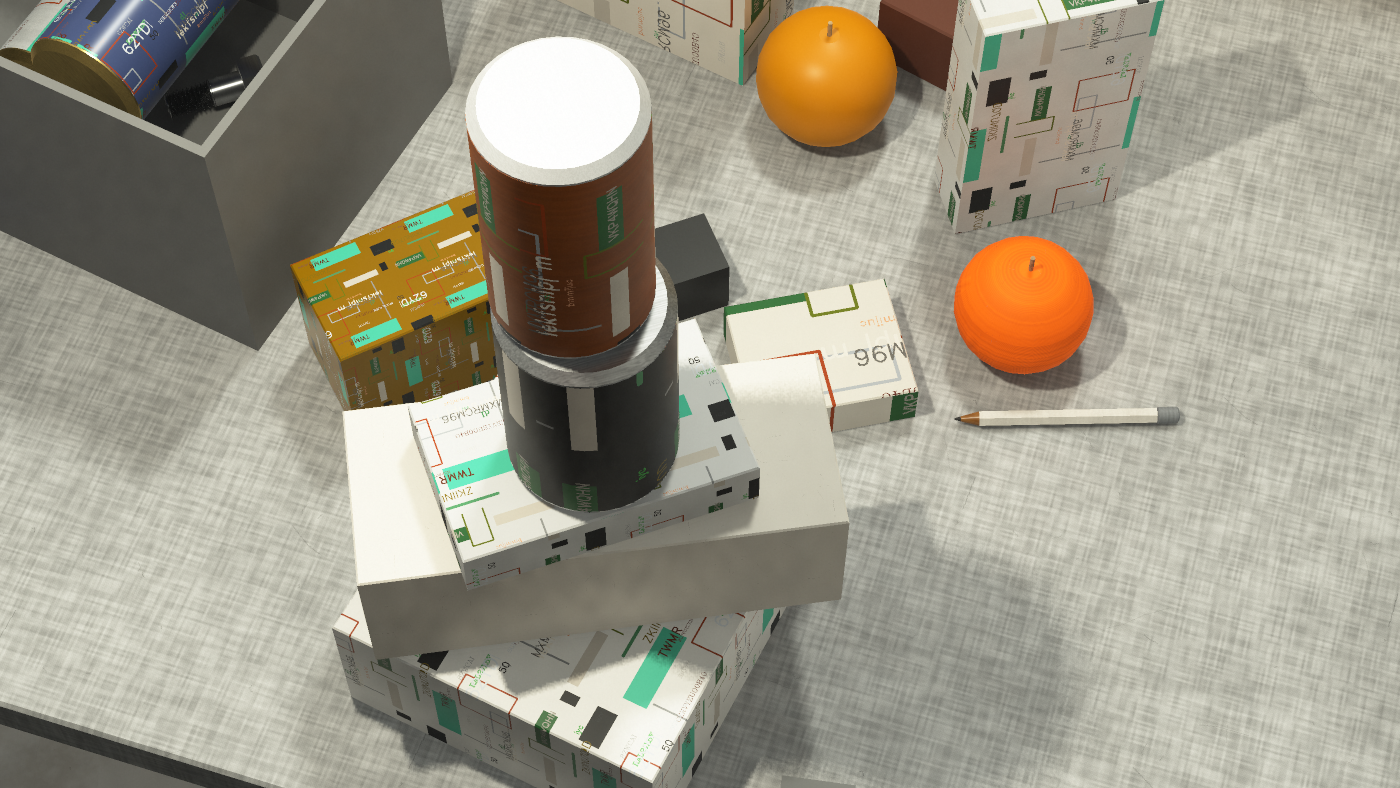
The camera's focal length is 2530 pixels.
the can at (564, 194) depth (from camera) - 0.88 m.
depth to the cube at (694, 265) - 1.31 m.
the can at (564, 194) / the box at (401, 309) distance - 0.38 m.
the spot at pixel (649, 720) depth value - 1.13 m.
real distance the spot at pixel (794, 602) to the pencil at (1073, 416) - 0.22 m.
